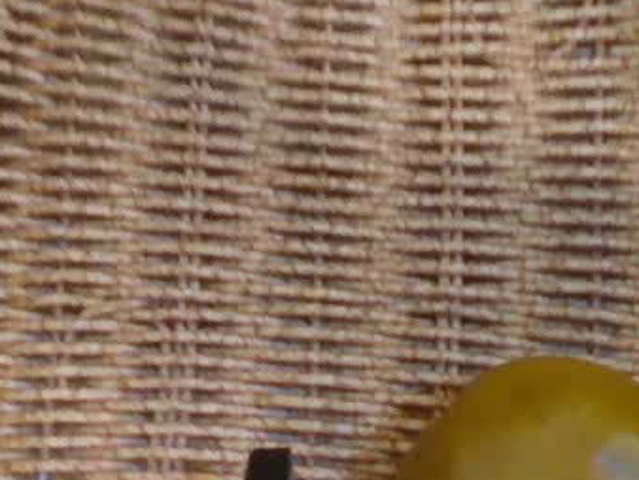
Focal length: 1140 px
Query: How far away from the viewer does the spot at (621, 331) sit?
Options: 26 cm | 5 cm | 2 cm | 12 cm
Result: 26 cm
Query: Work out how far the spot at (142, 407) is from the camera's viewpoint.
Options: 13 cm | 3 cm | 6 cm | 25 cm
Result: 25 cm
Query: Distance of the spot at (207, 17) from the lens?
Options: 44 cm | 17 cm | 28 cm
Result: 28 cm
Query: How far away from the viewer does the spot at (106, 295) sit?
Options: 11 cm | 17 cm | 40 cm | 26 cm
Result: 26 cm
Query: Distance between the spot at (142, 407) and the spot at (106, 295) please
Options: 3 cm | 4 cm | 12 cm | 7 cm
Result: 3 cm
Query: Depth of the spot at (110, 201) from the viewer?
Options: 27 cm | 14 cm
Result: 27 cm
